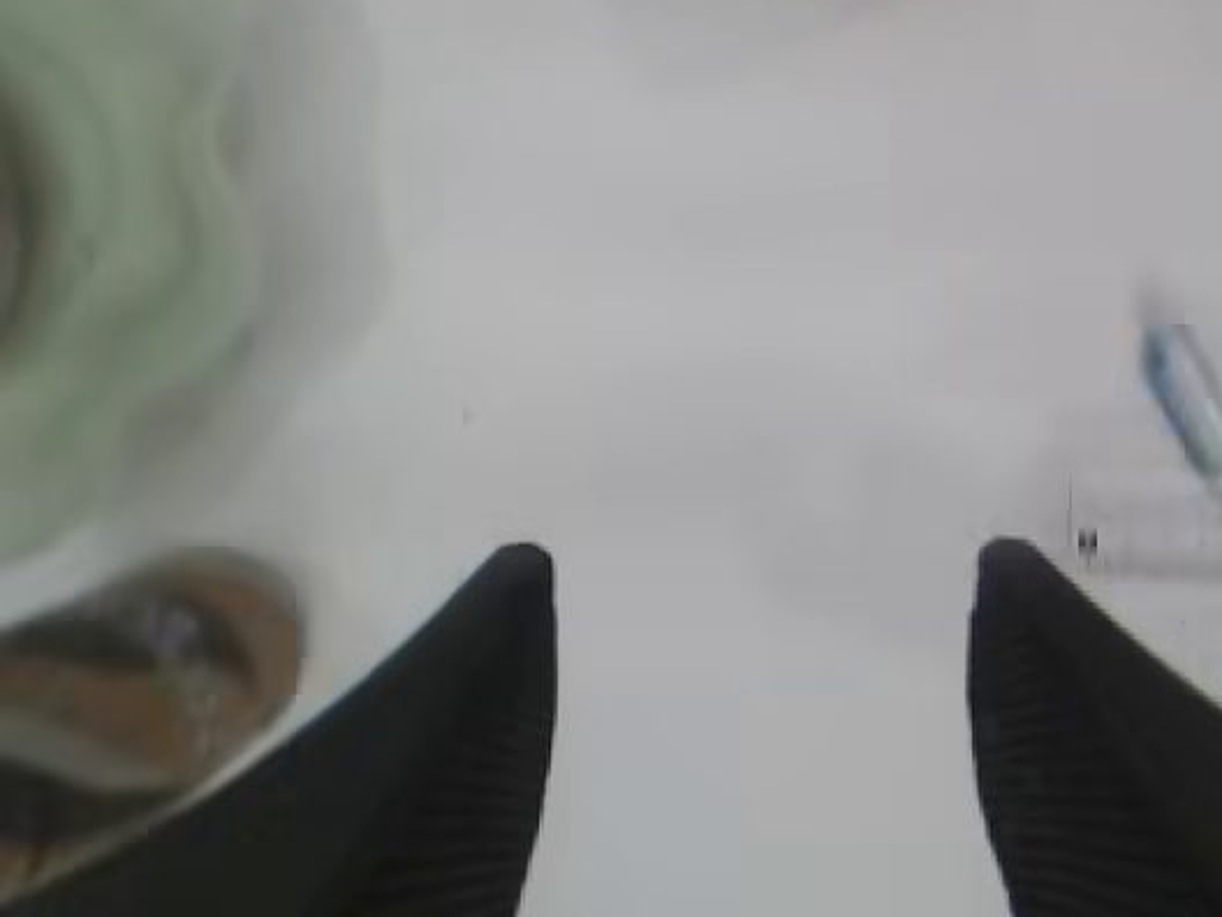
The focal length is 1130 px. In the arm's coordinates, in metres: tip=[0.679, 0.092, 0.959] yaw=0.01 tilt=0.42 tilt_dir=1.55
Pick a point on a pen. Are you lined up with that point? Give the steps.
Pen: at (1174, 367)
Going straight down, the gripper lands at: (744, 475)
Offset right in the picture ~ 0.114 m
Offset up in the picture ~ 0.030 m
Picture right, in the arm's axes = (cos(yaw), sin(yaw)) = (cos(0.01), sin(0.01)) = (1.000, 0.010)
Picture up, in the arm's axes = (-sin(yaw), cos(yaw)) = (-0.010, 1.000)
Move = offset right * picture right + offset up * picture up = 0.114 * (1.000, 0.010) + 0.030 * (-0.010, 1.000) = (0.114, 0.031) m
Goal = tip + move = (0.679, 0.092) + (0.114, 0.031) = (0.793, 0.123) m
Length of the move = sqrt(0.114**2 + 0.031**2) = 0.118 m
Lined up (within 0.02 m)? 0.118 >= 0.02, so no
